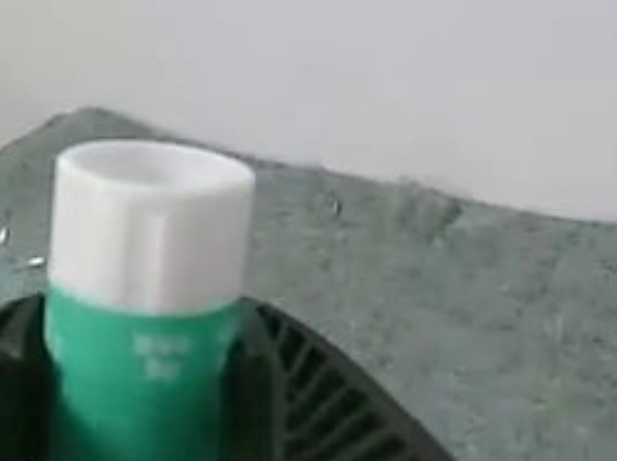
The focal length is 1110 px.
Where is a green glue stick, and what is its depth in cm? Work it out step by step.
Position in the image: (144, 439)
Edge pixels: (53, 414), (219, 427)
Apparent span = sqrt((219 - 53)^2 + (427 - 414)^2) = 167 px
Actual span: about 1.8 cm
Depth = focal length * actual span / apparent span = 1110 * 1.8 / 167 = 12.0 cm
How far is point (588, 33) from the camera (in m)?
0.469
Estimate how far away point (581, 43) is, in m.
0.476
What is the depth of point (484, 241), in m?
0.538
